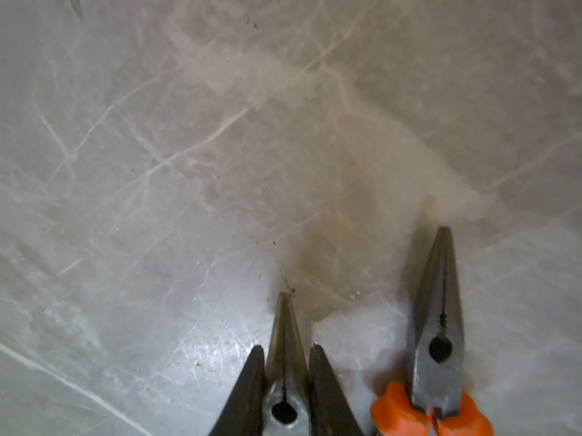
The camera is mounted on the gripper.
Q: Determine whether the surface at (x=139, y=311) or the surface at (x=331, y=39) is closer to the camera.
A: The surface at (x=331, y=39)
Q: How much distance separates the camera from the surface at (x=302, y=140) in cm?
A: Approximately 9.4cm
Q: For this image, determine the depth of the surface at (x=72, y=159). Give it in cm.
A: Approximately 10.2cm
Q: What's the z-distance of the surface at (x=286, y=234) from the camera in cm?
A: Approximately 10.2cm
